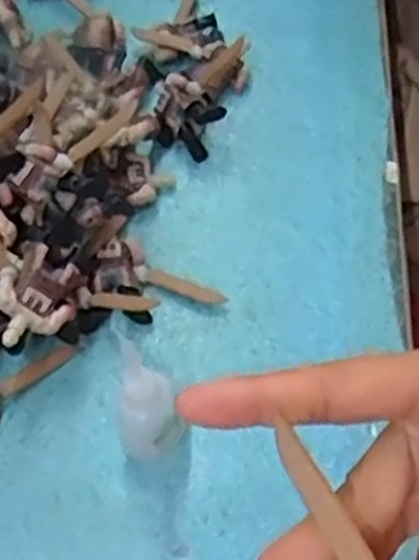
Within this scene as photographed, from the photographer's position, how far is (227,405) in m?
0.217

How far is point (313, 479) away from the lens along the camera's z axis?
0.205 m

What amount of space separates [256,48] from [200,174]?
101 mm

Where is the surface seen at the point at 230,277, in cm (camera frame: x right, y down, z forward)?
(1.1, -0.2, 42.8)

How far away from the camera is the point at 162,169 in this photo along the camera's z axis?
47.3cm

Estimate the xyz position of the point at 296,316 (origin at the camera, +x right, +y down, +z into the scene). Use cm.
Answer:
(4.6, 1.8, 41.6)

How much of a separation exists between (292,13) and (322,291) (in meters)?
0.227

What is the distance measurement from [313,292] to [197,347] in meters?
0.068

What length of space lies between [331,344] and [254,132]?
146 mm

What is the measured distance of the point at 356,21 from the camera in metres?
0.528

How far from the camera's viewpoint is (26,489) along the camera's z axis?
378 mm

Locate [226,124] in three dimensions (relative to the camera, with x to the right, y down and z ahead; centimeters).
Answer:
(1.1, -9.7, 48.1)

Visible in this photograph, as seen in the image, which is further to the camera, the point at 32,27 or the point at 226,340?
the point at 32,27

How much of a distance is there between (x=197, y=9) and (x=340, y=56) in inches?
4.21

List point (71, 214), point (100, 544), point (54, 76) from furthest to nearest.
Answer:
point (54, 76) → point (71, 214) → point (100, 544)

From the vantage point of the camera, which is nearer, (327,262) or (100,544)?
(100,544)

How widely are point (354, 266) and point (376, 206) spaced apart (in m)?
0.042

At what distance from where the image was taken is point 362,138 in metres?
0.467

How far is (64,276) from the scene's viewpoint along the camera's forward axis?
37.9 cm

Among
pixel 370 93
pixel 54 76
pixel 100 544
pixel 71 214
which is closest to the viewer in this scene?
pixel 100 544

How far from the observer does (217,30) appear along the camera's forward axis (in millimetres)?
515

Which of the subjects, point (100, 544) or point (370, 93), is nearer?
point (100, 544)

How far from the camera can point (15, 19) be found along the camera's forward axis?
1.645ft
